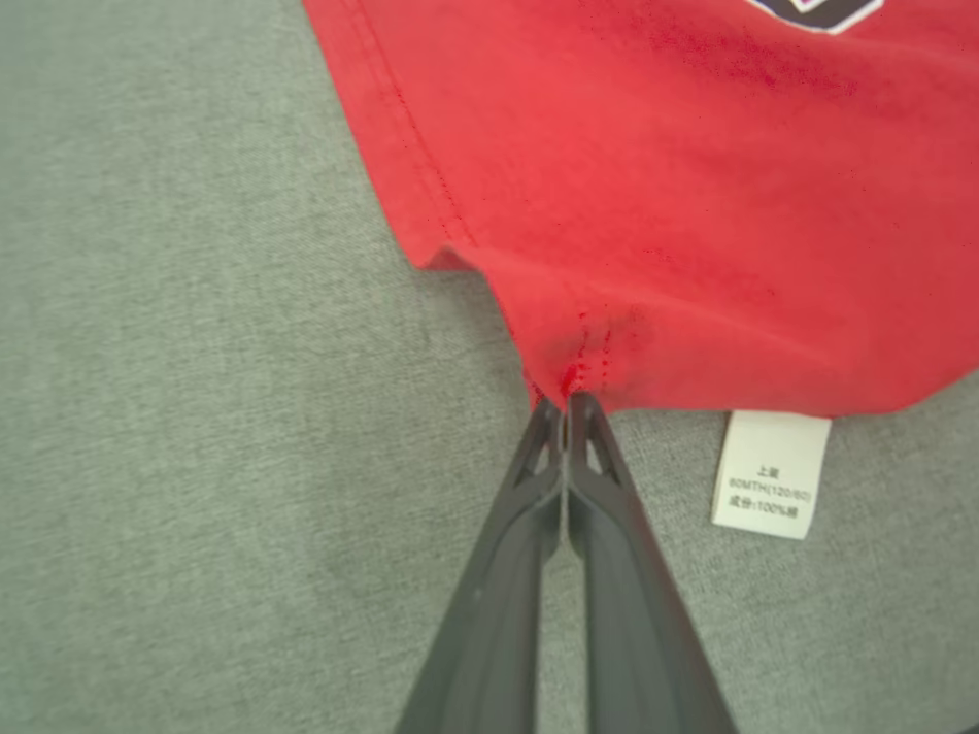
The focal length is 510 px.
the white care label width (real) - 27 millimeters
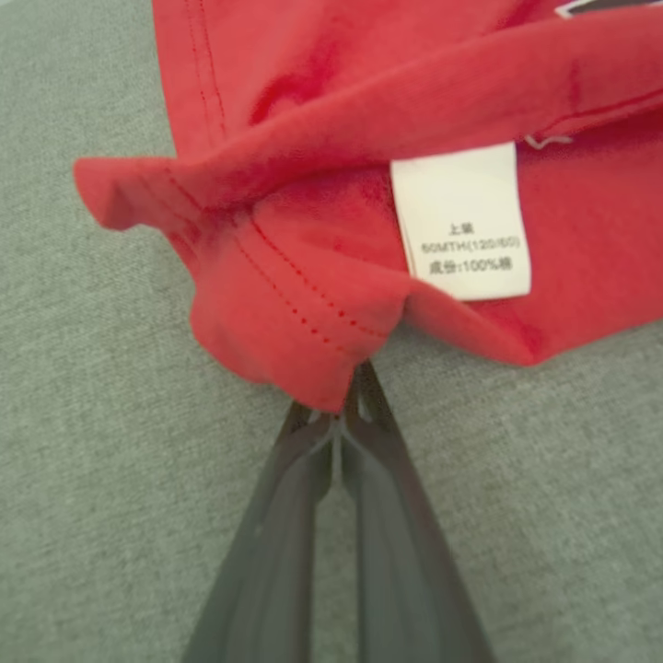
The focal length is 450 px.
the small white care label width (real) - 26 millimeters
